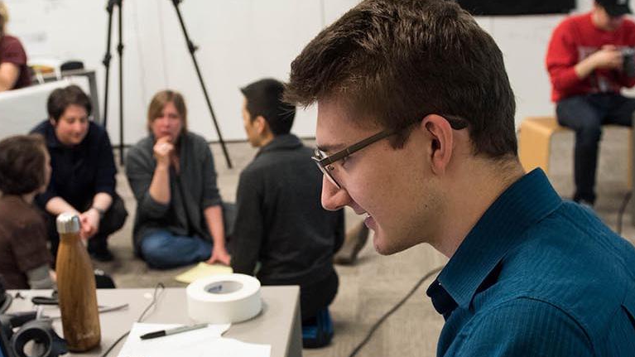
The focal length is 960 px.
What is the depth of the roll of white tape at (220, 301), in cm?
184.6
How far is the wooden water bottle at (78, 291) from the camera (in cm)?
172.1
